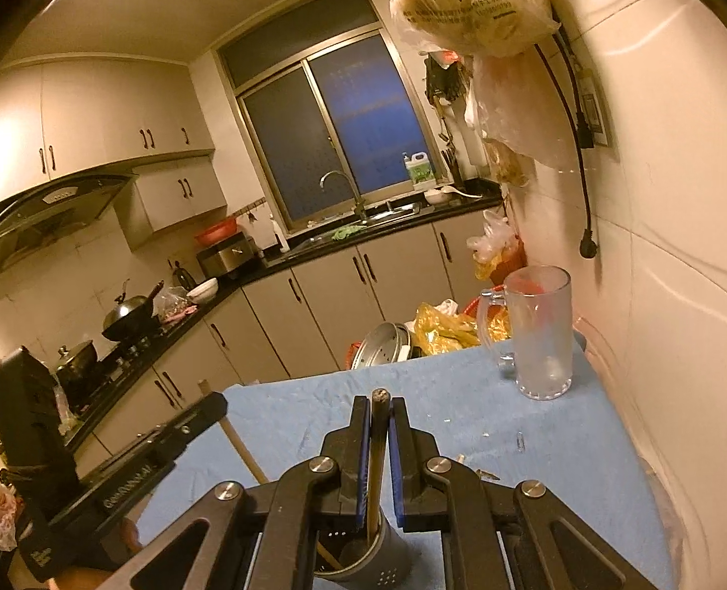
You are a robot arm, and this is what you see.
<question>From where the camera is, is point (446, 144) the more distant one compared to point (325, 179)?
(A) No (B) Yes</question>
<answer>(A) No</answer>
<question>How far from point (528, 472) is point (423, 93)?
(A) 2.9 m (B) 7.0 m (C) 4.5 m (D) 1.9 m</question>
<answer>(D) 1.9 m</answer>
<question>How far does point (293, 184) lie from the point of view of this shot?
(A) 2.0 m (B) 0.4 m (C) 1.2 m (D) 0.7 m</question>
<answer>(A) 2.0 m</answer>
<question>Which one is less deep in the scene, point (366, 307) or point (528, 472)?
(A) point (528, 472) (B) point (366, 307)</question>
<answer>(A) point (528, 472)</answer>
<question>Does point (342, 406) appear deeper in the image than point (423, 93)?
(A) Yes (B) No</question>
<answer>(B) No</answer>
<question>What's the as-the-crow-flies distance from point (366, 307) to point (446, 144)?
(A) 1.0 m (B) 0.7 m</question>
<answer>(A) 1.0 m</answer>
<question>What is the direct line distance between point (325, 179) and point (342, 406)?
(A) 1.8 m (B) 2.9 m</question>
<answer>(A) 1.8 m</answer>
